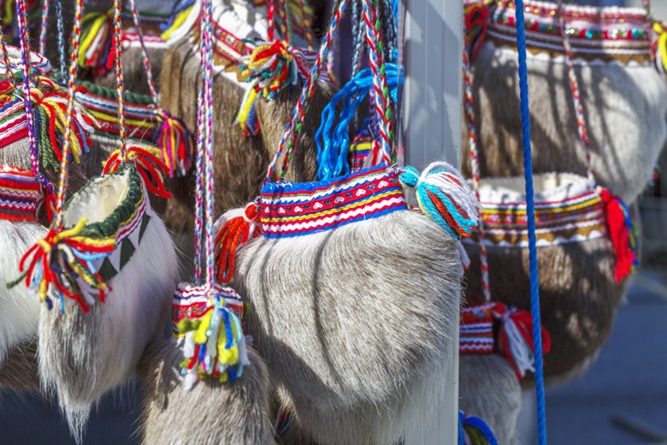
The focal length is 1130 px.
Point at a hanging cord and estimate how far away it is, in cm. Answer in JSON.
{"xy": [475, 171], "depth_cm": 133.5}
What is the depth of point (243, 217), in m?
1.023
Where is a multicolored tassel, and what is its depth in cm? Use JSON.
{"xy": [67, 267], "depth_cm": 85.1}
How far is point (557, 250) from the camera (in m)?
1.350
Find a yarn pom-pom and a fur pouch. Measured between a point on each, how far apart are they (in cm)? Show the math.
Yarn pom-pom: pixel (209, 332), depth ≈ 87.7 cm
Fur pouch: pixel (102, 290), depth ≈ 87.6 cm
Difference across the image ≈ 8.9 cm
Depth difference = 87.7 - 87.6 = 0.1 cm
Straight-line distance = sqrt(difference across the image^2 + depth difference^2) = sqrt(8.9^2 + 0.1^2) = 8.9 cm
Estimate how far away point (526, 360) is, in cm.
127.5
